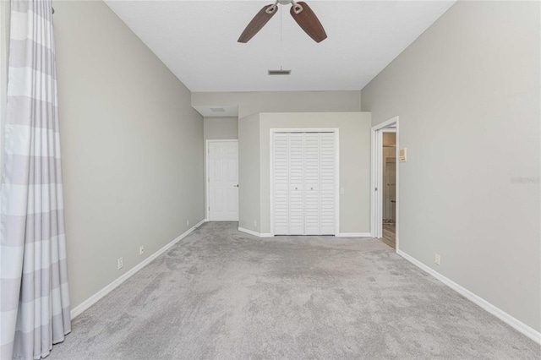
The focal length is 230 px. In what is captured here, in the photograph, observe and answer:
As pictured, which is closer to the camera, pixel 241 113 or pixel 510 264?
pixel 510 264

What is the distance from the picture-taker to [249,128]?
457cm

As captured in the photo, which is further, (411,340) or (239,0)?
(239,0)

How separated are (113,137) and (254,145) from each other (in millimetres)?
2470

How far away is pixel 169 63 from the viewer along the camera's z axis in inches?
140

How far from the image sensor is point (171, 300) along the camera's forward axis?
217 centimetres

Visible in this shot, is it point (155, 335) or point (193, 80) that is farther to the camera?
point (193, 80)

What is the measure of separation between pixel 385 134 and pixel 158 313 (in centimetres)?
611

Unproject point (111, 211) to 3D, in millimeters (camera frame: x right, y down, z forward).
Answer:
(-1668, 332, 2385)

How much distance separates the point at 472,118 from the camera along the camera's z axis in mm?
2148

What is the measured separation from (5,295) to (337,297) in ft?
7.91

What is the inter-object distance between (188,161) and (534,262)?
482cm

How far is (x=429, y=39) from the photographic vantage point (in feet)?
8.80

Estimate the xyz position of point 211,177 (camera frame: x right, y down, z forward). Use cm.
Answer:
(-150, -5, 581)

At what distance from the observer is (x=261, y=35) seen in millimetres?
2854

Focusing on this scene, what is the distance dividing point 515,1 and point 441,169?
1.49 metres

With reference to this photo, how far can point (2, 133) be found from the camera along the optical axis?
1398mm

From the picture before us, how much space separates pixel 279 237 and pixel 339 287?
201cm

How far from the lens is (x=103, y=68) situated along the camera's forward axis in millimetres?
2289

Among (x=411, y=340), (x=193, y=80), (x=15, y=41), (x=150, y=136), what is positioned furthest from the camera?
(x=193, y=80)

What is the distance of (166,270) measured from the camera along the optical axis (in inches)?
112

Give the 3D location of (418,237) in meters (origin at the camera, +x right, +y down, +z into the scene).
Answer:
(1.91, 0.75, 2.94)

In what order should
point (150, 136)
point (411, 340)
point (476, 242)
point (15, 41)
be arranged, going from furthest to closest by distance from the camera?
point (150, 136) > point (476, 242) > point (411, 340) > point (15, 41)
